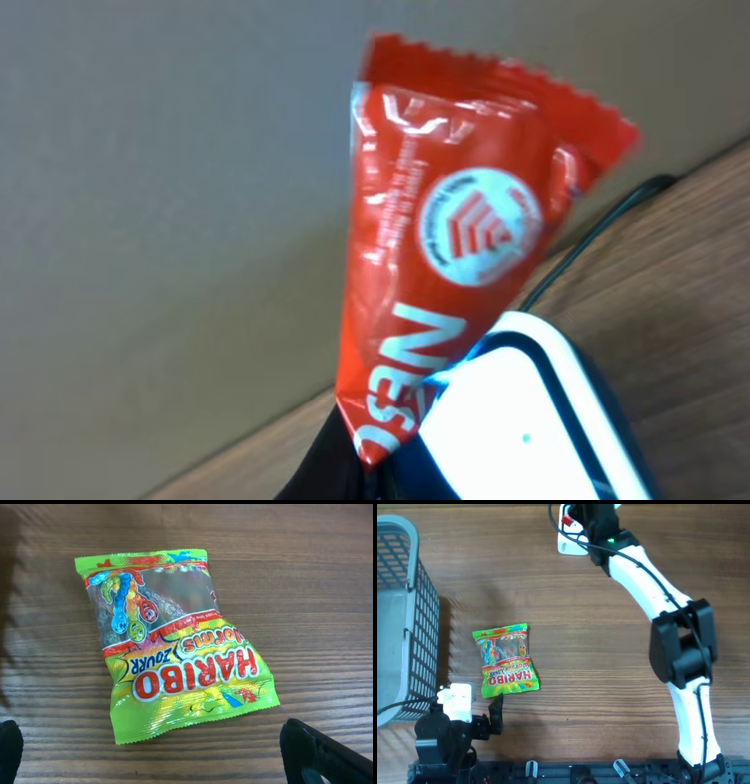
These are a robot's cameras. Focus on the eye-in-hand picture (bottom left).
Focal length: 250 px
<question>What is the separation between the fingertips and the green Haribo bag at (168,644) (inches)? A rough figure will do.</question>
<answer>approx. 4 inches</answer>
